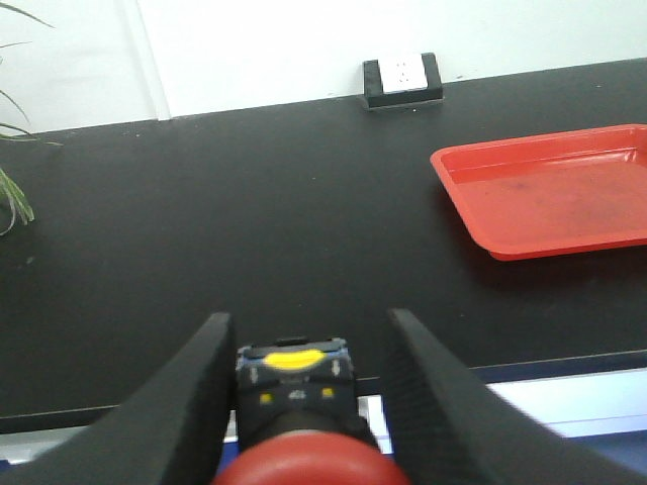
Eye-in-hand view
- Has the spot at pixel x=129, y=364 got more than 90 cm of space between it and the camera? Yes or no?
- no
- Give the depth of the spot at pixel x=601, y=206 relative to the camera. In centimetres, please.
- 62.3 cm
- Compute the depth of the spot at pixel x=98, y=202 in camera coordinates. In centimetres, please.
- 79.0 cm
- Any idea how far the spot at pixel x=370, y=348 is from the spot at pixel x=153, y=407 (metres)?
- 0.426 m
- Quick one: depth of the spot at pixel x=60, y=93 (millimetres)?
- 1047 mm
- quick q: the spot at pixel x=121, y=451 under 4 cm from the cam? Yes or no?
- no
